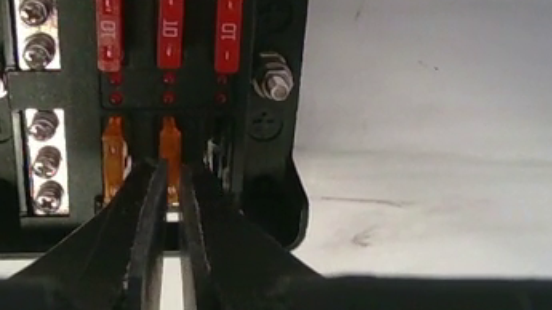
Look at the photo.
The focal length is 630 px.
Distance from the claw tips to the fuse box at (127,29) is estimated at 3.5 cm.
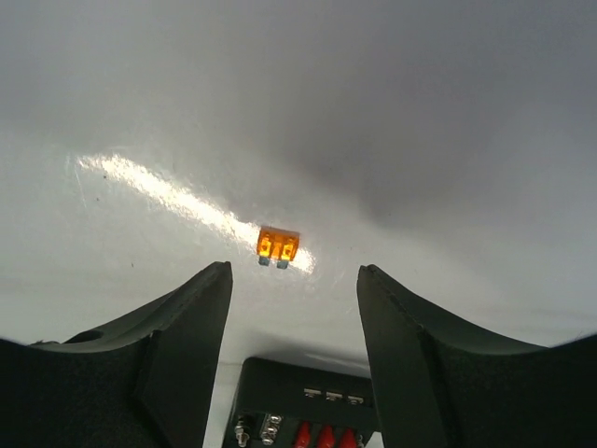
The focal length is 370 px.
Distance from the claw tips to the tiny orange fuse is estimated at 2.3 cm.
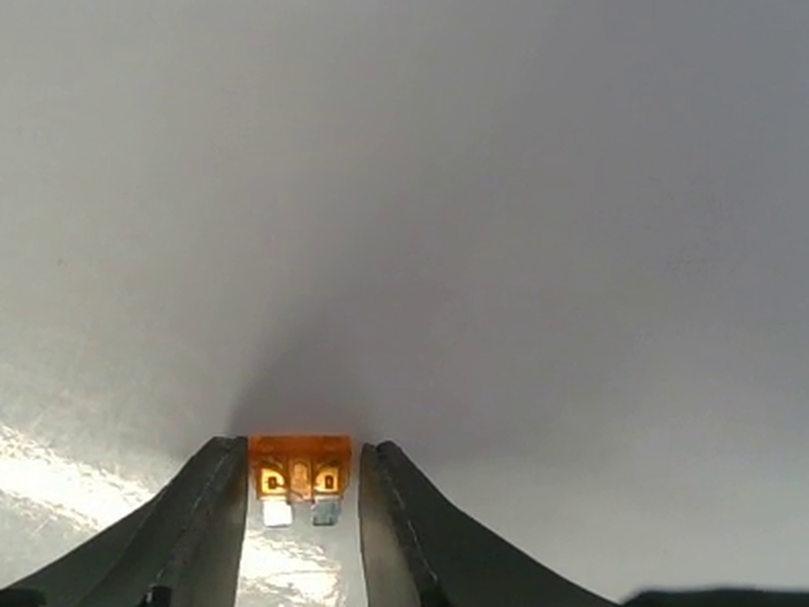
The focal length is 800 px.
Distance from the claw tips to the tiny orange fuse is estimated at 0.4 cm.
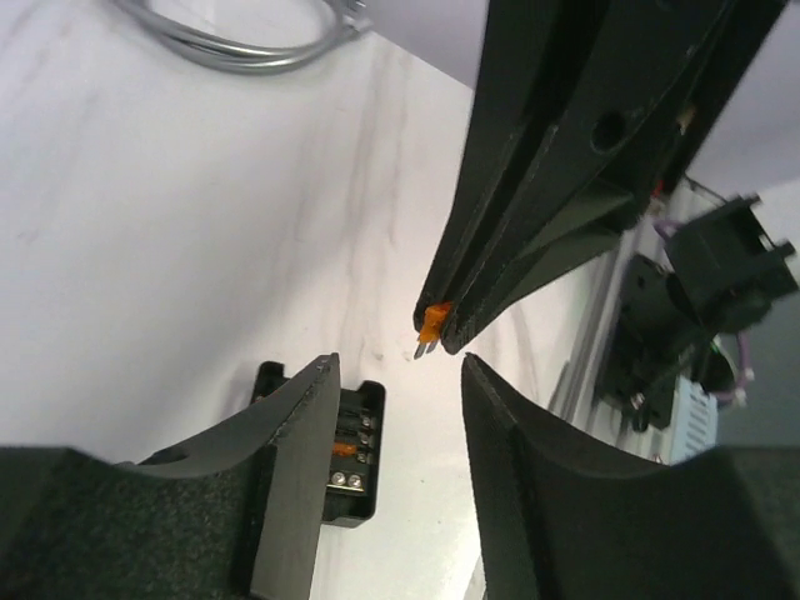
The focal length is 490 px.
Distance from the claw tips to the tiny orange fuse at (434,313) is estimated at 2.4 cm.
